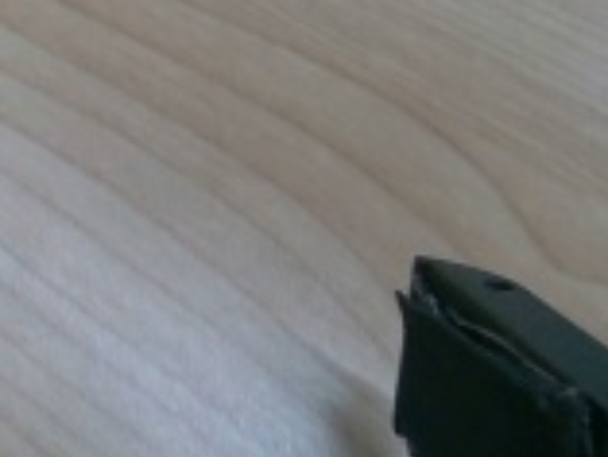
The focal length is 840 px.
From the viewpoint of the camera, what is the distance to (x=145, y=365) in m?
0.12

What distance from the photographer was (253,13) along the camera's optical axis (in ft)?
0.51

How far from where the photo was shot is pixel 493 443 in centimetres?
8.4

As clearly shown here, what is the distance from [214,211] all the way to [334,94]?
0.03m

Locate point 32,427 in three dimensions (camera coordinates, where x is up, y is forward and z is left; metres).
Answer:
(-0.029, 0.115, 0.039)

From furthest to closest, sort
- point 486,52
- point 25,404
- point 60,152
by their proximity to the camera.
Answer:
point 486,52 > point 60,152 > point 25,404

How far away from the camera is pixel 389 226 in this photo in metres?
0.14

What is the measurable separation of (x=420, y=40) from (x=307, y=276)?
5.1cm

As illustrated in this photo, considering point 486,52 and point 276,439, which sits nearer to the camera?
point 276,439

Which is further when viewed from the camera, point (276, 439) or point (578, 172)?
point (578, 172)

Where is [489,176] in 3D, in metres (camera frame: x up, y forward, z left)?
(0.008, 0.147, -0.028)

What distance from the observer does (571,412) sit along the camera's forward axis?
7.4 centimetres

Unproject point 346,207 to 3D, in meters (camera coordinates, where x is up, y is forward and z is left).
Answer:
(0.003, 0.140, -0.006)

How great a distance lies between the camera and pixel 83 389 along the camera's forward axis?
0.390 ft

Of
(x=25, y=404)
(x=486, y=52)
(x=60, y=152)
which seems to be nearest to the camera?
(x=25, y=404)

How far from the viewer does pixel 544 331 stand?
3.37 inches

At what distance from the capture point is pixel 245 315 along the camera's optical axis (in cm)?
12.8

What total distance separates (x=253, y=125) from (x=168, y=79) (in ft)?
0.06

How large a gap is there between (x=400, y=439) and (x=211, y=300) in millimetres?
34

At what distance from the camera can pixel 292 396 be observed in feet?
0.41

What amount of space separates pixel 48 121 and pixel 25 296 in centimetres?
3.3

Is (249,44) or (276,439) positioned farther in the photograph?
(249,44)
